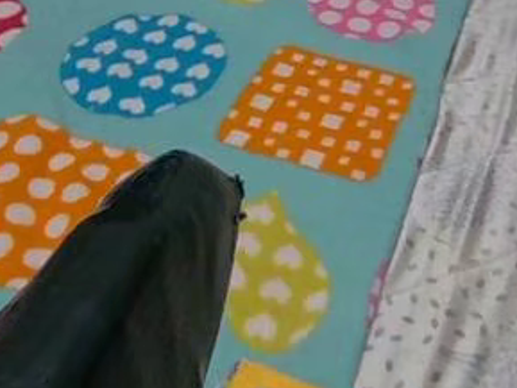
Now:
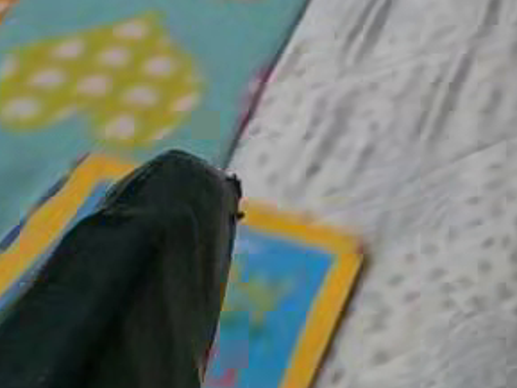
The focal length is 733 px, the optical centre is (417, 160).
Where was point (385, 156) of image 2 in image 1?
[498, 365]
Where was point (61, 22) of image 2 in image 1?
hidden
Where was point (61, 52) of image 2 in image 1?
hidden
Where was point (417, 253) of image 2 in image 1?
out of view
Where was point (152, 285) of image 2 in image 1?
on the gripper
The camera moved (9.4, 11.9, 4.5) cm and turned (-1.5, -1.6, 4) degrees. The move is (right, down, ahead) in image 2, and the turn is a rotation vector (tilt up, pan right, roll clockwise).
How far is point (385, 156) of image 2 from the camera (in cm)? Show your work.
In image 1: (498, 365)
Lens distortion: small
Without the rotation = (498, 365) rotated by (1.5, 1.6, -4) degrees = (532, 338)
Disparity in y = 338 - 156 = 182 px
Pixels from centre = 338 - 160 = 178 px
Depth = (focal length * move down - pixels from centre * move ahead) / disparity = (733 * 11.9 - 178 * 4.5) / 182 = (8722.7 - 801) / 182 = 7921.7 / 182 = 43.5 cm
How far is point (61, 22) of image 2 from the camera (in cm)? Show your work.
In image 1: hidden, so can't triangulate
Depth ≈ 48.8 cm
